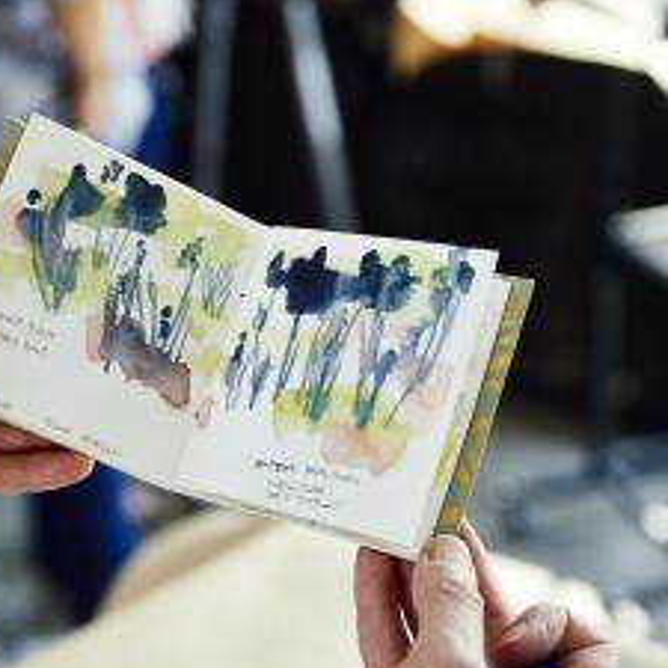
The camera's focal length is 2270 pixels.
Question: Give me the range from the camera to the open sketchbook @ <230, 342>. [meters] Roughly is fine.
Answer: 0.78 meters.

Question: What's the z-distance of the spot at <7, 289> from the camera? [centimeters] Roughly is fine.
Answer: 79 centimeters.

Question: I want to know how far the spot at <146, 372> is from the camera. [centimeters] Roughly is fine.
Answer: 79 centimeters.

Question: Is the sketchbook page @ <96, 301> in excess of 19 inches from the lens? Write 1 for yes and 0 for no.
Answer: 1

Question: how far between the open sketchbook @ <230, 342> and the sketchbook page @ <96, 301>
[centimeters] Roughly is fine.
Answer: 5 centimeters.

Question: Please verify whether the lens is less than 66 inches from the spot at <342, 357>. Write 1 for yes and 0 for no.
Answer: 1

